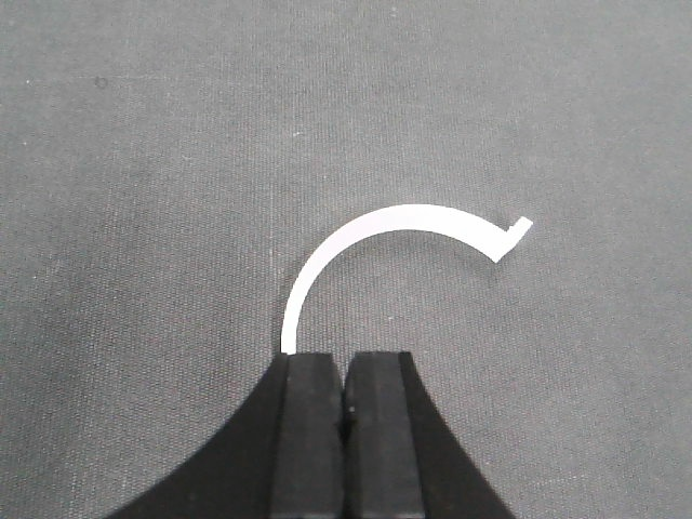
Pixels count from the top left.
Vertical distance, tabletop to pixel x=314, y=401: 0.217 metres
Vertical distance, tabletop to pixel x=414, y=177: 0.000 metres
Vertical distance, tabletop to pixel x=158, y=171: 0.000 metres
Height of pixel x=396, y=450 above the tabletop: 0.229 metres
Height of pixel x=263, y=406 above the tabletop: 0.219 metres
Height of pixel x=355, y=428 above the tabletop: 0.224 metres
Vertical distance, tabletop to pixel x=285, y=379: 0.212 metres
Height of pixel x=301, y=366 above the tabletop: 0.209 metres
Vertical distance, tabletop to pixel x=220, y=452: 0.228 metres
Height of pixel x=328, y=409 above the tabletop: 0.219 metres
